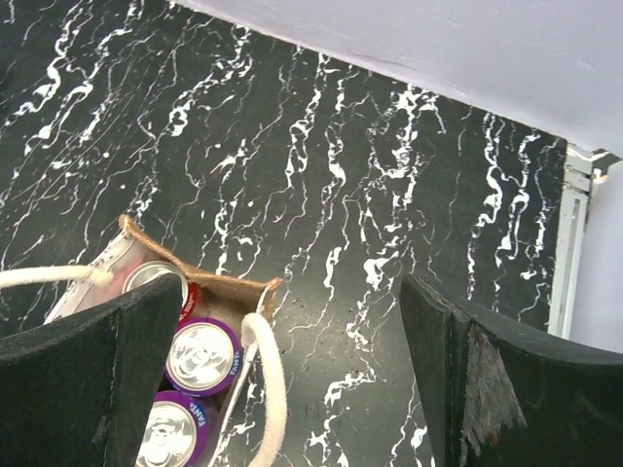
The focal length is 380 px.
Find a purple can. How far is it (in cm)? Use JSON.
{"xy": [204, 360], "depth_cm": 31.5}
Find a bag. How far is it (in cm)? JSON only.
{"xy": [102, 281], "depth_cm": 29.5}
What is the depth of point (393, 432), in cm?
42.4
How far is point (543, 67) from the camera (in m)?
0.483
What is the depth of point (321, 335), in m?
0.444
